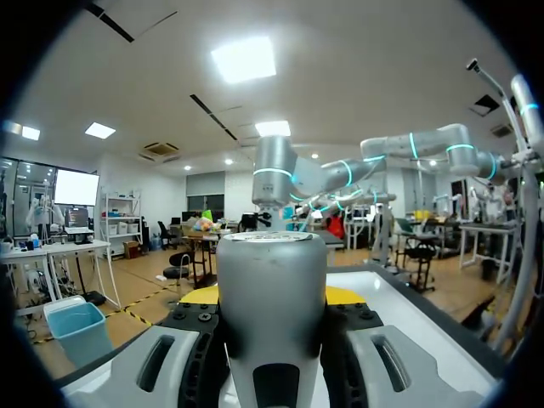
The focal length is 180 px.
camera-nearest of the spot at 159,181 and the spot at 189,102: the spot at 189,102
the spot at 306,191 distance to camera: 0.52m
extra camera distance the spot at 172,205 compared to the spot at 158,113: 3.07m
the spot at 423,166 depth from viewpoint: 3.47m
